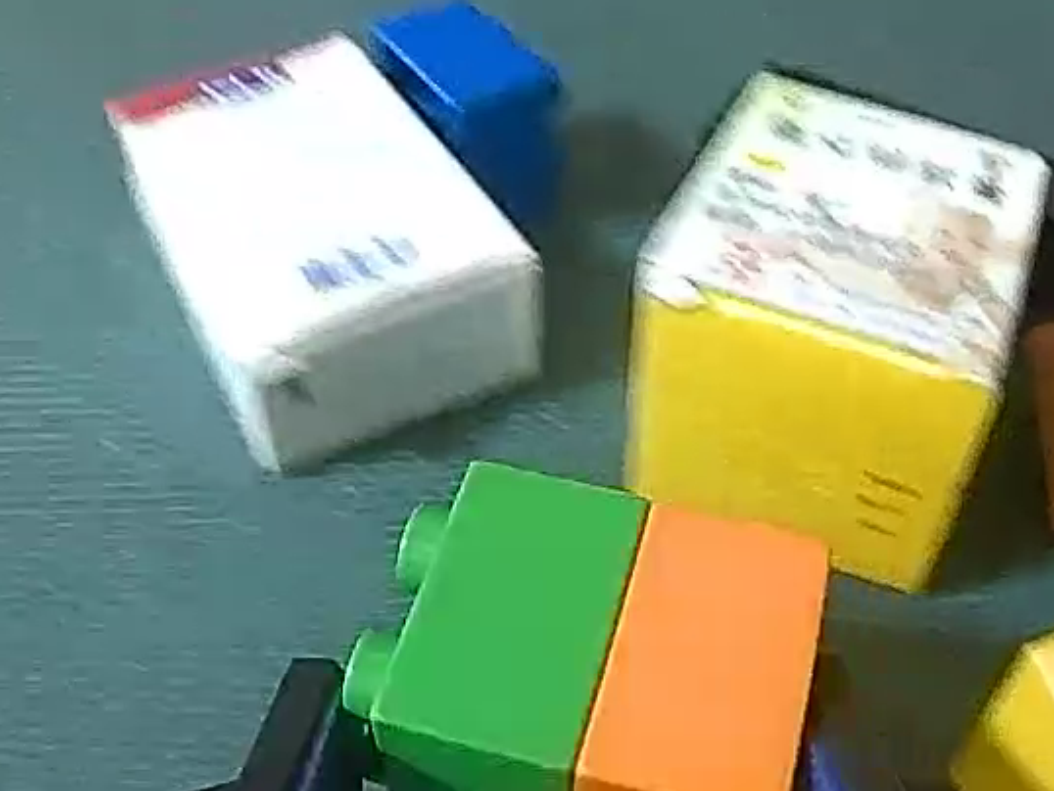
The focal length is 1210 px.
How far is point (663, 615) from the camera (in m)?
0.113
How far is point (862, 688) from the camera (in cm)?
15.3
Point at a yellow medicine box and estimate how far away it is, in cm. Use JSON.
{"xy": [821, 331], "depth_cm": 14.0}
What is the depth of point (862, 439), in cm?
14.7
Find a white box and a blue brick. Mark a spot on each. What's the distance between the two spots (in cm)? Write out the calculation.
White box: pixel (332, 253), depth ≈ 17.5 cm
Blue brick: pixel (469, 96), depth ≈ 19.6 cm
Gap across the image ≈ 3.4 cm
Depth gap = 19.6 - 17.5 = 2.1 cm
Distance = √(gap across the image² + depth gap²) = √(3.4² + 2.1²) = 4.0 cm
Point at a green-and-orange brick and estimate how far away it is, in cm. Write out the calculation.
Pixel: (616, 703)
Edges: (368, 632), (797, 735)
Span in pixels = √((797 - 368)² + (735 - 632)²) = 441 px
Physical span ≈ 4.2 cm
Distance = focal length × physical span / span in pixels = 1210 × 4.2 / 441 = 11.5 cm
